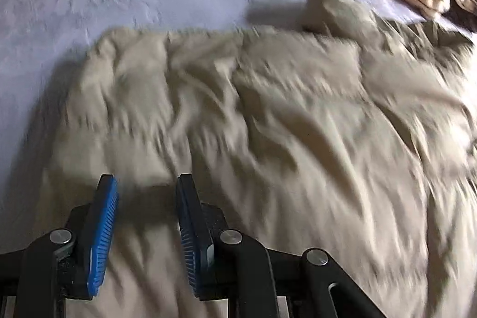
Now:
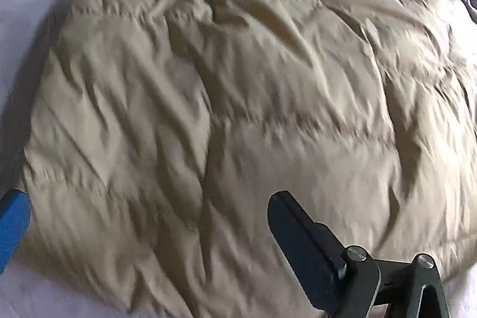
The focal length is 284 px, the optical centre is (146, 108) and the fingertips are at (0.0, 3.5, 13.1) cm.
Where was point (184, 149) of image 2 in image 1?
[209, 311]
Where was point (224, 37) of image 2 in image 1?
[266, 185]
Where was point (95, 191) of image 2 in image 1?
out of view
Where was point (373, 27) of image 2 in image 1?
[420, 127]
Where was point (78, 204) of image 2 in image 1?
out of view
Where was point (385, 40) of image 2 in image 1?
[432, 144]
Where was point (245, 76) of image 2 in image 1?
[287, 238]
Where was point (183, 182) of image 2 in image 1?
out of view
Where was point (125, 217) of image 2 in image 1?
out of view
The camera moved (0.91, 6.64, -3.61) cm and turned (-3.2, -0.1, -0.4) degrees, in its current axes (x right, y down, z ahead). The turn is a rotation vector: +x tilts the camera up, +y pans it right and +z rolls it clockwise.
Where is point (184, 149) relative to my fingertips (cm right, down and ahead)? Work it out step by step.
Match in image 1: (209, 311)
Lens distortion: too large to triangulate
Depth ≈ 14.4 cm
Right of the camera = (x - centre x) × depth / focal length = (184 - 146) × 14.4 / 284 = 1.9 cm
Down from the camera = (y - centre y) × depth / focal length = (149 - 108) × 14.4 / 284 = 2.1 cm
Offset = (right, down, depth) - fingertips = (1.9, 2.1, 14.4) - (0.0, 3.5, 13.1) = (1.9, -1.4, 1.3) cm
Between the fingers? no
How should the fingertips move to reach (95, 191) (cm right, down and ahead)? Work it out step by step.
Match in image 1: out of view, so can't triangulate
Depth ≈ 15.3 cm
Right of the camera = (x - centre x) × depth / focal length = (95 - 146) × 15.3 / 284 = -2.7 cm
Down from the camera = (y - centre y) × depth / focal length = (191 - 108) × 15.3 / 284 = 4.5 cm
Offset = (right, down, depth) - fingertips = (-2.7, 4.5, 15.3) - (0.0, 3.5, 13.1) = (-2.7, 1.0, 2.2) cm
Between the fingers? no
